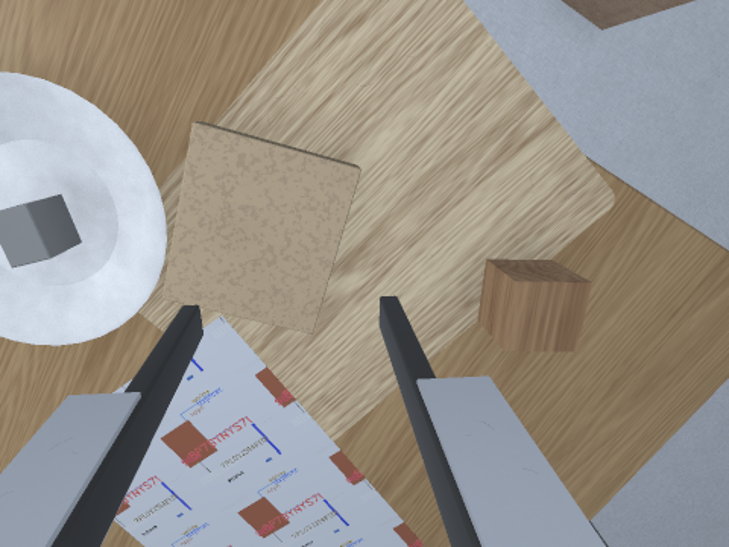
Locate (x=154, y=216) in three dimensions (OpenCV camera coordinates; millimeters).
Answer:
(-141, -38, 282)

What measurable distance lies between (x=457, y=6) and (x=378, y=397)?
11.30 inches

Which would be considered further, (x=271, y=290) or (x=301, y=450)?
(x=301, y=450)

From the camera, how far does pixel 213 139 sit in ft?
0.856

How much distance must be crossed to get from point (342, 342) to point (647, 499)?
4.603 ft

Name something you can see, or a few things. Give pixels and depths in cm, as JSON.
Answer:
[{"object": "box", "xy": [257, 227], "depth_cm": 28.1}, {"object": "block", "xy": [35, 230], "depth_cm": 25.0}, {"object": "plate", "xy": [14, 161], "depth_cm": 27.3}]

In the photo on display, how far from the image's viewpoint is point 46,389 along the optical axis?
0.333 meters

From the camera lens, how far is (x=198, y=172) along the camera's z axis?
26.6cm

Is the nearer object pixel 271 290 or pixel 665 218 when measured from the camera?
pixel 271 290

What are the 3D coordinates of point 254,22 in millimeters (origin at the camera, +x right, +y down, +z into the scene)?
(-70, -158, 272)

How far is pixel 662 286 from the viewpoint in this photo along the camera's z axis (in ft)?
1.210

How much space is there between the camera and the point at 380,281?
0.338m

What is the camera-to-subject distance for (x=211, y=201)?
10.72 inches

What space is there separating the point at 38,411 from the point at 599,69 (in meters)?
1.083

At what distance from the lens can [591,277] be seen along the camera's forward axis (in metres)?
0.359

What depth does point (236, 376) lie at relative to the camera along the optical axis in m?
0.349

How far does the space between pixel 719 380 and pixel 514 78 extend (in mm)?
310
